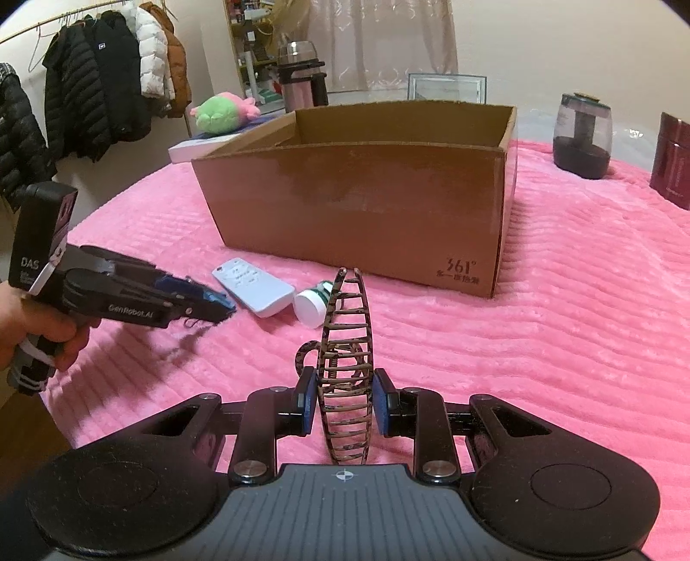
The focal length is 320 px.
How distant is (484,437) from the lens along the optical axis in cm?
6.9

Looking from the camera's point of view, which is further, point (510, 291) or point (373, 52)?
point (373, 52)

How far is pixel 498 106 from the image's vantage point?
0.993 ft

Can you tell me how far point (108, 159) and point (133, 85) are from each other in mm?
577

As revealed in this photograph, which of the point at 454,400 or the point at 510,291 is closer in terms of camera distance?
the point at 454,400

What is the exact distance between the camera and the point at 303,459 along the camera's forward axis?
0.173 meters

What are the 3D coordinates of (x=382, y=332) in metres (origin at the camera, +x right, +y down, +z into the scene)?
(0.029, 0.026, 0.248)

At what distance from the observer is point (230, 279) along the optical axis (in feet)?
1.026

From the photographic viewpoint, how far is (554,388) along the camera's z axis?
0.175 metres

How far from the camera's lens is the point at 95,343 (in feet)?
0.921

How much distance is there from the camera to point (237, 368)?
0.235 m

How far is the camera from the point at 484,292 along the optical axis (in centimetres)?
24.9

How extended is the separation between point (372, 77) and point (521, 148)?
1.742m

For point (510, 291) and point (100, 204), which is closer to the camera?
point (510, 291)

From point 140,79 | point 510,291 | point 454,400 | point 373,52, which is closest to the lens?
point 454,400

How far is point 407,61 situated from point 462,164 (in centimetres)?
210.2

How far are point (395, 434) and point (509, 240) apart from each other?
0.278 m

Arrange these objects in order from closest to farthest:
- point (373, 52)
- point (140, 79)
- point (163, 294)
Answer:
point (163, 294) → point (140, 79) → point (373, 52)

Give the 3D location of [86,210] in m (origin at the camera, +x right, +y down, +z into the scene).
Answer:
(-1.383, -0.469, 1.266)

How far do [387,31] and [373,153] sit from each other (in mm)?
2130

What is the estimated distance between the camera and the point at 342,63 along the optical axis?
6.042ft

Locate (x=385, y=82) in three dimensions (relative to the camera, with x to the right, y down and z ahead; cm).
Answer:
(27.9, -145.3, 181.5)

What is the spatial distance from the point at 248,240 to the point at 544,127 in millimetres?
959
